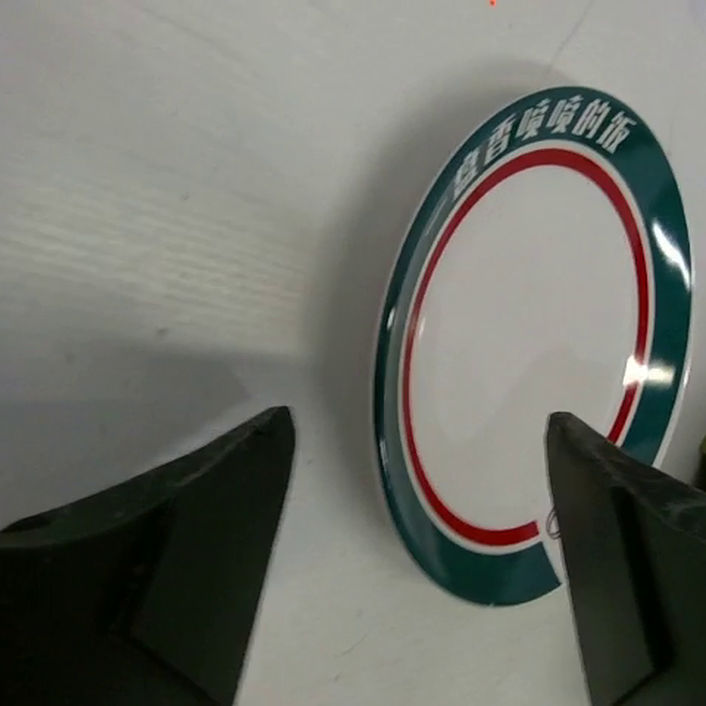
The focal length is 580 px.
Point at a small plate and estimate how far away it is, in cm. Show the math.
Position in the image: (539, 294)
Endpoints: (504, 603), (561, 87)
Apparent span = sqrt((561 - 504)^2 + (603 - 87)^2) = 519 px
Real span: about 18.8 cm
Depth = focal length * real span / apparent span = 580 * 18.8 / 519 = 21.0 cm
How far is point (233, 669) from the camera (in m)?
0.11
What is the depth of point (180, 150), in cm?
13.6
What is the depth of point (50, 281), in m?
0.12
